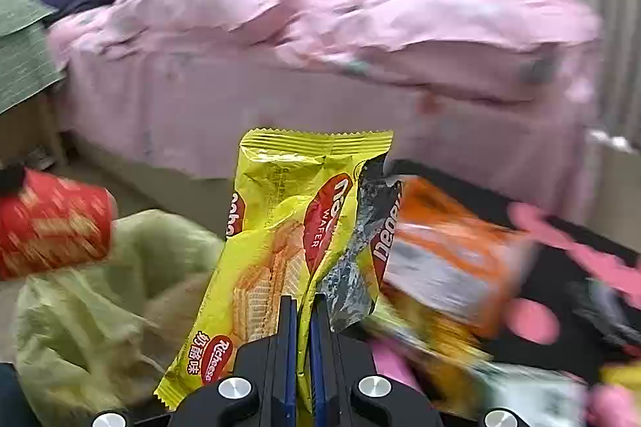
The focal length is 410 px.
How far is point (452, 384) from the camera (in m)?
0.221
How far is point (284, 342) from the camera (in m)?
0.093
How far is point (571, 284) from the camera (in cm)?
31.7
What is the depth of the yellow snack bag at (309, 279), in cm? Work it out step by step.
Real size ~ 5.5 cm
Edges: (223, 250), (373, 301)
Size in pixels = sqrt((373 - 223)**2 + (301 - 250)**2) = 158 px
Distance from the camera = focal length * real size / size in pixels = 410 * 5.5 / 158 = 14.3 cm
